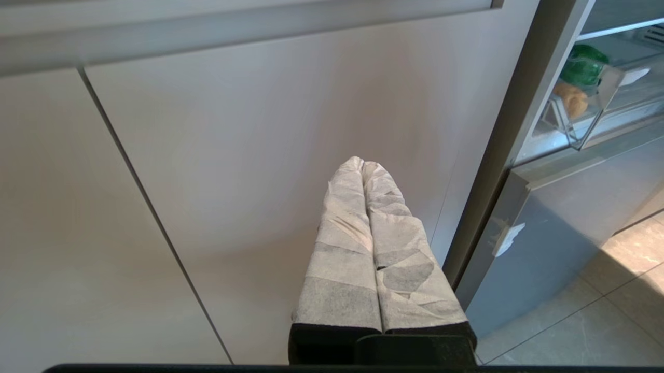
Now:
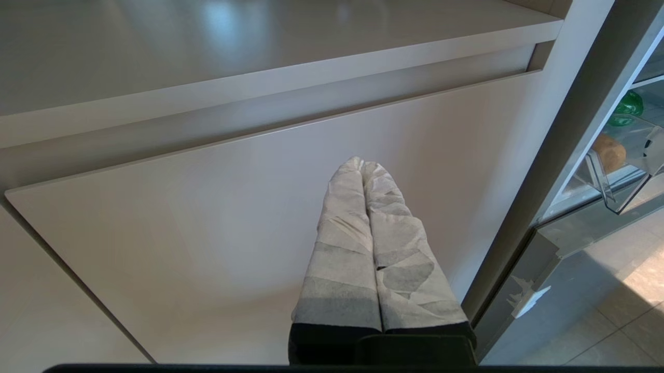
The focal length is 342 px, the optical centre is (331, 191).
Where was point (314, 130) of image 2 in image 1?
[311, 39]
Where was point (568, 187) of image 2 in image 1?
[538, 131]
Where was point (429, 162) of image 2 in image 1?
[408, 85]
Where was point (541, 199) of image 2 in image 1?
[513, 140]
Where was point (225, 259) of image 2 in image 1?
[238, 156]
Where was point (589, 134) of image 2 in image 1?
[549, 75]
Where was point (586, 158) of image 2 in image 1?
[551, 103]
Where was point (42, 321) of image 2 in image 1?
[95, 191]
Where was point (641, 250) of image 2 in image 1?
[614, 206]
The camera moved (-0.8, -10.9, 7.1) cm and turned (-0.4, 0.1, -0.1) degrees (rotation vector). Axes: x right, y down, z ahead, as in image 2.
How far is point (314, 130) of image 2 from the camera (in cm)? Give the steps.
Same point in image 1: (311, 39)
Lens distortion: small
With the camera's turn undone = (311, 39) rotated by (0.4, -0.1, 0.1) degrees = (311, 36)
Disparity in y = 36 - 130 = -94 px
Pixels from centre = 36 - 191 = -155 px
Depth = (focal length · move down - pixels from centre · move ahead) / disparity = (342 · (-10.9) - (-155) · 7.1) / (-94) = (-3727.8 - (-1100.5)) / (-94) = -2627.3 / (-94) = 28.0 cm
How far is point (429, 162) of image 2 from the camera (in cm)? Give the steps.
Same point in image 1: (408, 85)
Lens distortion: small
With the camera's turn undone = (408, 85) rotated by (0.4, -0.1, 0.1) degrees = (408, 83)
Disparity in y = 83 - 162 = -79 px
Pixels from centre = 83 - 191 = -108 px
Depth = (focal length · move down - pixels from centre · move ahead) / disparity = (342 · (-10.9) - (-108) · 7.1) / (-79) = (-3727.8 - (-766.8)) / (-79) = -2961 / (-79) = 37.5 cm
